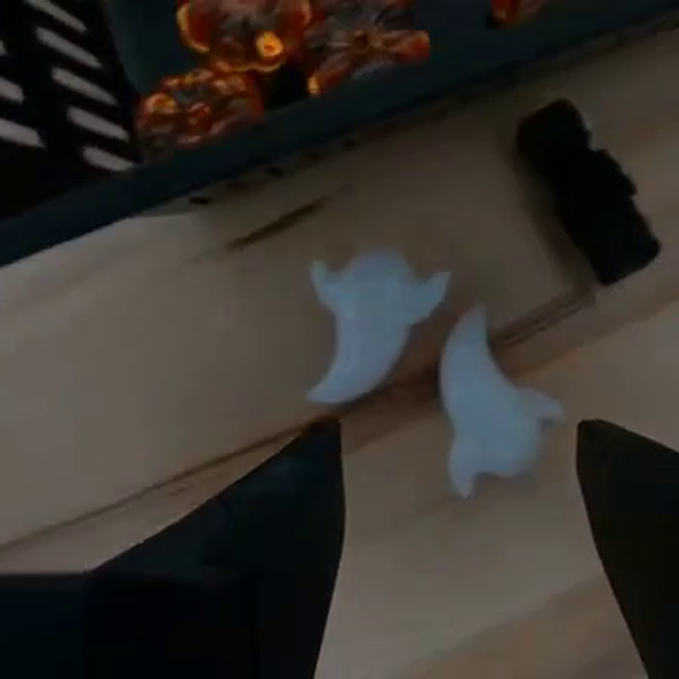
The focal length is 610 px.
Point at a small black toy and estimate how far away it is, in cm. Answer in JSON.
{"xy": [589, 182], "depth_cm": 10.9}
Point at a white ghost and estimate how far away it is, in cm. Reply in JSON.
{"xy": [380, 300], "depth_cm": 11.2}
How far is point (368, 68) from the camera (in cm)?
10.9
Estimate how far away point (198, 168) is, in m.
0.07
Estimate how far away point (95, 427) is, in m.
0.12
